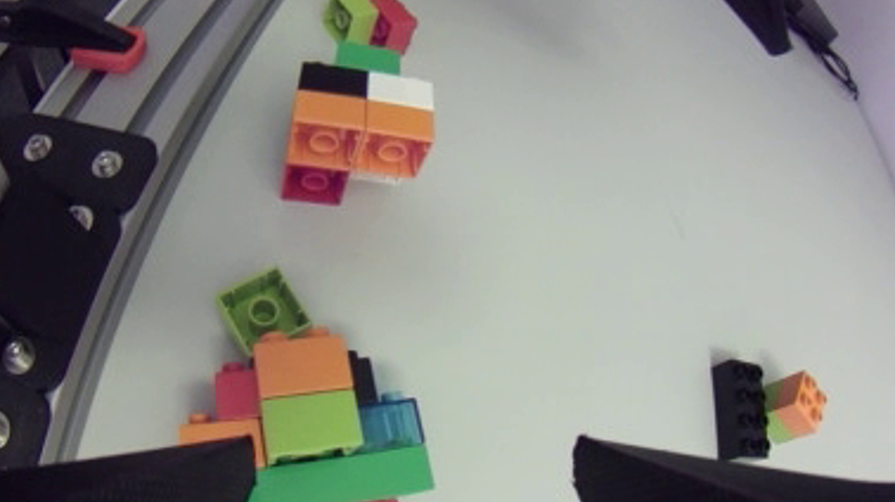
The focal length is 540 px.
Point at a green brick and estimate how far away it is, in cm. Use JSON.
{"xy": [261, 311], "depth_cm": 22.9}
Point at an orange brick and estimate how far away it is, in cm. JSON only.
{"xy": [297, 363], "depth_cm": 17.7}
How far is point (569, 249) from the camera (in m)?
0.312
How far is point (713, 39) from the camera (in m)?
0.524
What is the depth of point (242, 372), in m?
0.200
